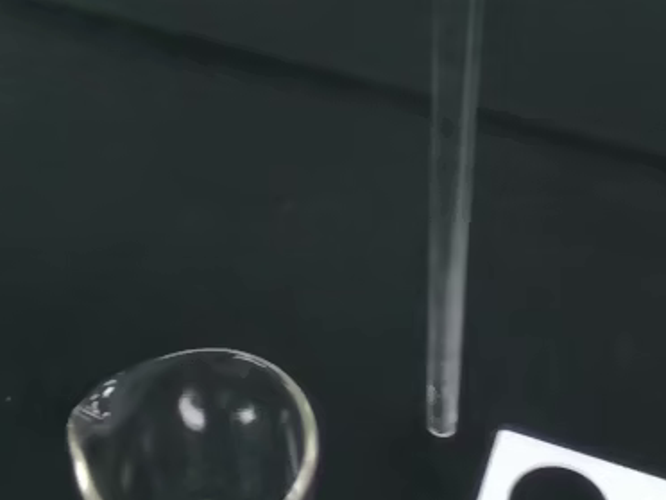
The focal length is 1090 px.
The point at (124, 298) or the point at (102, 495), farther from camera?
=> The point at (124, 298).
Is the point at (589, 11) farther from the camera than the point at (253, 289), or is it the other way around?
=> The point at (589, 11).
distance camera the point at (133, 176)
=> 0.528 m.
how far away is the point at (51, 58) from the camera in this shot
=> 0.585 m.
